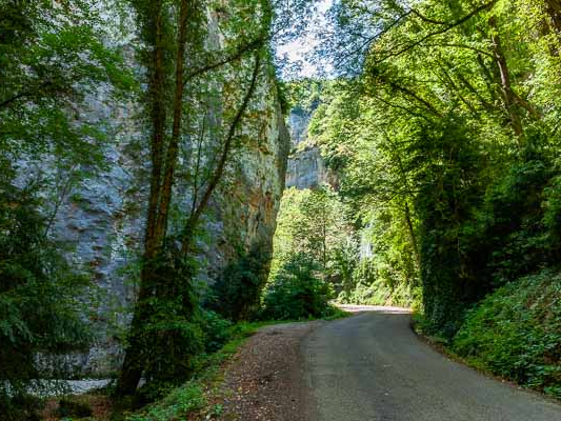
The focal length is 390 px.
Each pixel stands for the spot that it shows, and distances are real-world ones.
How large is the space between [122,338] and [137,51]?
6.89 meters

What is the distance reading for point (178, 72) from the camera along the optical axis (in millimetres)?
9260

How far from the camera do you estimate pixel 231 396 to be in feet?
20.0

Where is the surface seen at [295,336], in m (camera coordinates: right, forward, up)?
(0.46, 12.38, -4.00)

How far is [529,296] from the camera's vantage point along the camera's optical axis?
8789mm

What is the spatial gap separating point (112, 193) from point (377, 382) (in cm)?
1118

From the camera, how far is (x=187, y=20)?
31.9 feet

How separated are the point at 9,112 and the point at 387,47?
10.3 meters

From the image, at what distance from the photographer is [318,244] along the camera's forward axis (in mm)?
45035

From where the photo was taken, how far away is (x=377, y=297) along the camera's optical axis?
35.5m

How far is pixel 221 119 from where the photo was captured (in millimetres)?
14121

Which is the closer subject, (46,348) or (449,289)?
(46,348)

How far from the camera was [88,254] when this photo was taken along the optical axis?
1321 cm

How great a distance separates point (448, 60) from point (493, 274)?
883 centimetres

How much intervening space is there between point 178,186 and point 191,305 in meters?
6.09

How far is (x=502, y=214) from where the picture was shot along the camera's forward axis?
11.3 m

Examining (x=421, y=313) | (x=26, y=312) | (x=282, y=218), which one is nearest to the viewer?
(x=26, y=312)

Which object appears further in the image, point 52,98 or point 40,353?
point 52,98

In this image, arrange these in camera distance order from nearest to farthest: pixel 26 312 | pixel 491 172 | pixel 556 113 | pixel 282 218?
pixel 26 312 → pixel 556 113 → pixel 491 172 → pixel 282 218

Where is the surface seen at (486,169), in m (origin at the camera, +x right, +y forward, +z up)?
(6.55, 12.54, 1.29)

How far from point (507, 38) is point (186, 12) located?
12071 millimetres

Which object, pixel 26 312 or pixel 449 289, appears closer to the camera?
pixel 26 312

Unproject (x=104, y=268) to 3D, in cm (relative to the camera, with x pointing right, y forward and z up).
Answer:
(-615, 1344, -204)
